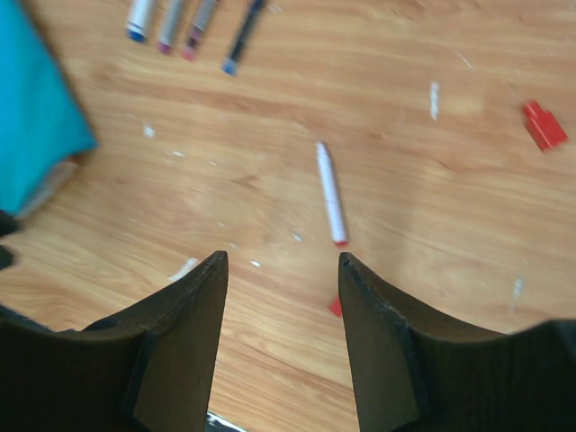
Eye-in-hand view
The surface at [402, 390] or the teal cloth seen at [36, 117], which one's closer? the surface at [402, 390]
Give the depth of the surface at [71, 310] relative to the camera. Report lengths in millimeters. ~356 mm
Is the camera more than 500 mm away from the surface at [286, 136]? nope
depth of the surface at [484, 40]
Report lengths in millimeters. ~246 mm
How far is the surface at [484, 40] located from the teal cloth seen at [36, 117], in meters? ~0.398 m
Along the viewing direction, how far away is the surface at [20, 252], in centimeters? ~38.3 cm
